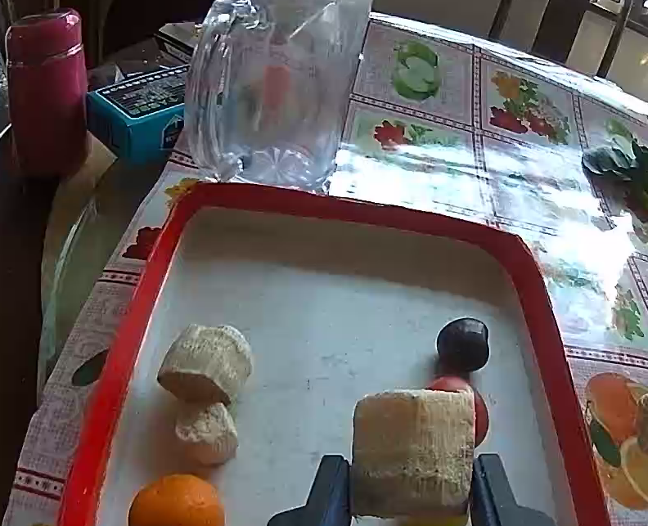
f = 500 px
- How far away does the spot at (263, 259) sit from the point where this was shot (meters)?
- around 0.286 metres
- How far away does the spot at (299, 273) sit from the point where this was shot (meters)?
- around 0.281 metres
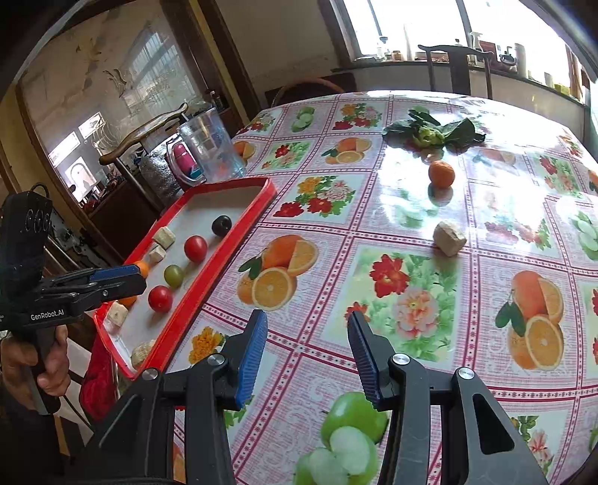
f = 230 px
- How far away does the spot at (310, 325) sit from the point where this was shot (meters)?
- around 0.175 metres
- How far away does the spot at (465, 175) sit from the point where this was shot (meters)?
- around 0.234 metres
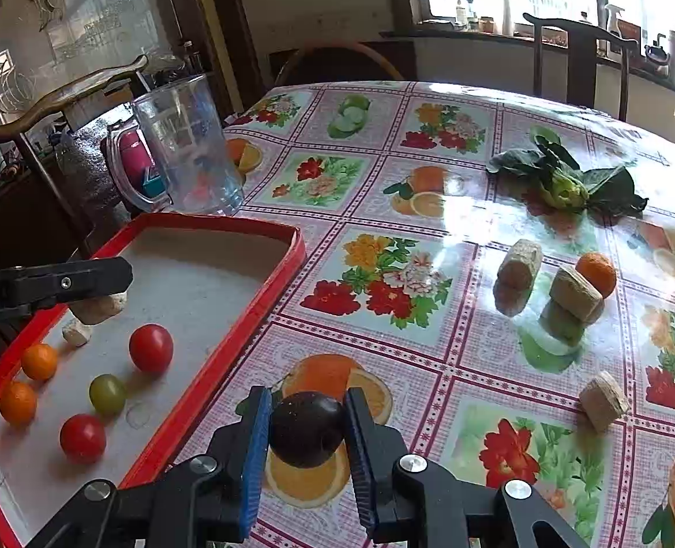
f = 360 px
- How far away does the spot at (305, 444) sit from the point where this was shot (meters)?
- around 0.103 metres
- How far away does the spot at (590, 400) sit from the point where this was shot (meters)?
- around 0.147 metres
